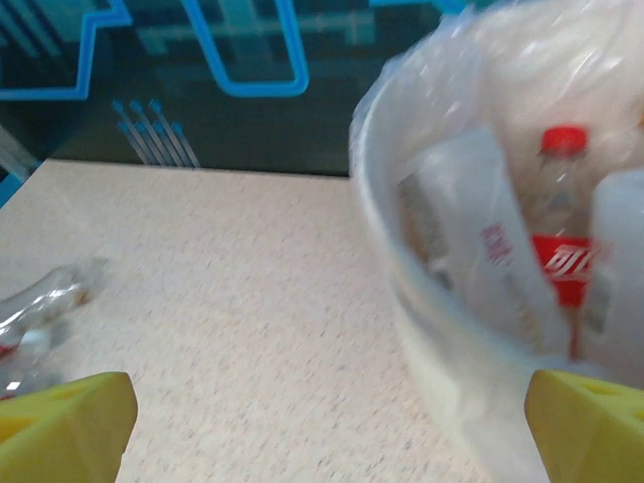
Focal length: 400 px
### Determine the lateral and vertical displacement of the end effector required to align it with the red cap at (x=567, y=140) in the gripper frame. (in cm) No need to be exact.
17 centimeters right and 2 centimeters up, roughly.

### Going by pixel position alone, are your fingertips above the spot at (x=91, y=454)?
Yes.

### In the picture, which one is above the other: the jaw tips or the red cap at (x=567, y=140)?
The red cap at (x=567, y=140) appears above the jaw tips in the picture.

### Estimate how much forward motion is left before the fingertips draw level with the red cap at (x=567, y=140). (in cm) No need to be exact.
Close to 22 centimeters.

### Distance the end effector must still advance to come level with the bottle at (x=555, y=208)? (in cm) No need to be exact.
20 centimeters.

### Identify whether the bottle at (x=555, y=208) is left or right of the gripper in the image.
It's right for the bottle at (x=555, y=208).

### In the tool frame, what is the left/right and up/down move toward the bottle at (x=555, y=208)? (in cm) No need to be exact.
Move 17 centimeters right and 3 centimeters down.

